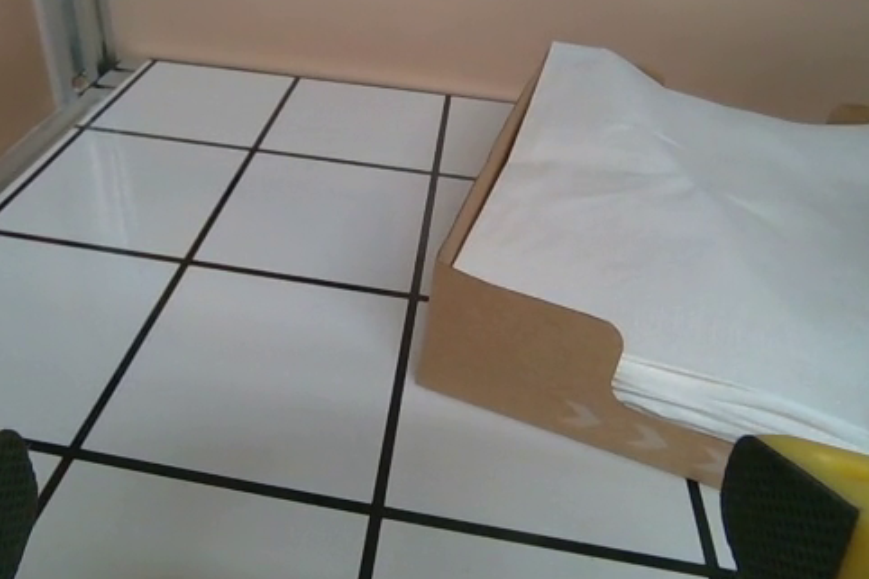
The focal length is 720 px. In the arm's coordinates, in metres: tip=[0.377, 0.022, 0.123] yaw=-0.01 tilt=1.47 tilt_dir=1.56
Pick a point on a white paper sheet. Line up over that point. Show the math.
White paper sheet: at (761, 257)
Where the gripper would land: below the picture
Error right in the picture ≈ 0.147 m
Error up in the picture ≈ 0.152 m
Picture right, in the arm's axes = (cos(yaw), sin(yaw)) = (cos(-0.01), sin(-0.01)) = (1.000, -0.010)
Picture up, in the arm's axes = (-sin(yaw), cos(yaw)) = (0.010, 1.000)
Move = error right × picture right + error up × picture up = 0.147 × (1.000, -0.010) + 0.152 × (0.010, 1.000) = (0.149, 0.151) m
Goal = tip + move = (0.377, 0.022) + (0.149, 0.151) = (0.526, 0.173) m
Length of the move = √(0.149² + 0.151²) = 0.212 m
Lined up already (within 0.02 m)? 0.212 ≥ 0.02, so no
